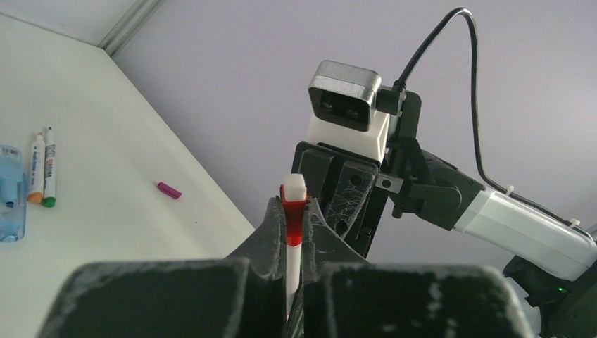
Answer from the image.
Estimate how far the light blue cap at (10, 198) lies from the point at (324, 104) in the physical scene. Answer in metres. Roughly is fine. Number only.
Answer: 0.31
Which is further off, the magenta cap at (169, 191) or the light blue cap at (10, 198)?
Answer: magenta cap
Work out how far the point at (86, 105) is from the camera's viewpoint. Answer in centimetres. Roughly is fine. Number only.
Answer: 49
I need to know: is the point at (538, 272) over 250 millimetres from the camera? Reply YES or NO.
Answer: YES
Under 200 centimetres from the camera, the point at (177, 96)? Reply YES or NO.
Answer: YES
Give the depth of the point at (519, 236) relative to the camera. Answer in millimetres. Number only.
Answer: 318
